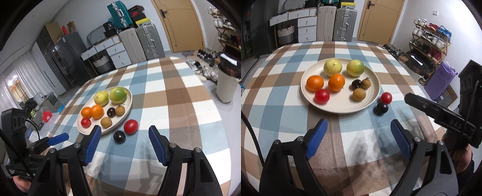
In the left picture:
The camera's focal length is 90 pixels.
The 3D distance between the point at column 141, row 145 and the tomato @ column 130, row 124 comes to 4.8 centimeters.
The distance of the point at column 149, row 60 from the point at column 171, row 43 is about 78.7 centimeters.
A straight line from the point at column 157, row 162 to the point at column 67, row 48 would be 244.0 centimeters long.
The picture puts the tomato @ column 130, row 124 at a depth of 18.6 centimeters.
